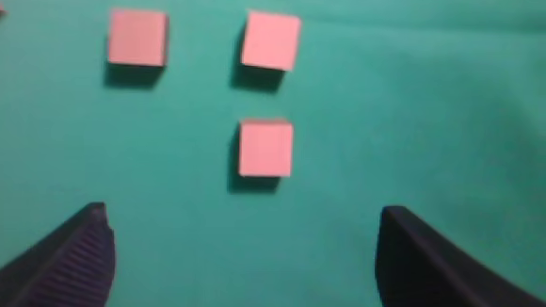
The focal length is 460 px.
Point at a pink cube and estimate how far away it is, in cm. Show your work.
Location: (266, 139)
Edge pixels: (266, 120), (266, 176)
Span in the image = 176 - 120 = 56 px
Physical span: about 3.2 cm
Distance from the camera = focal length * physical span / span in the image = 460 * 3.2 / 56 = 26.3 cm
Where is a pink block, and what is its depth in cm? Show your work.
Location: (270, 44)
Edge pixels: (267, 68), (275, 14)
Span in the image = sqrt((275 - 267)^2 + (68 - 14)^2) = 55 px
Physical span: about 3.0 cm
Distance from the camera = focal length * physical span / span in the image = 460 * 3.0 / 55 = 25.1 cm
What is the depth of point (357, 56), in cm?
29.7
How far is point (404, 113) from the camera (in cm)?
30.0
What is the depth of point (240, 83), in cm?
28.4
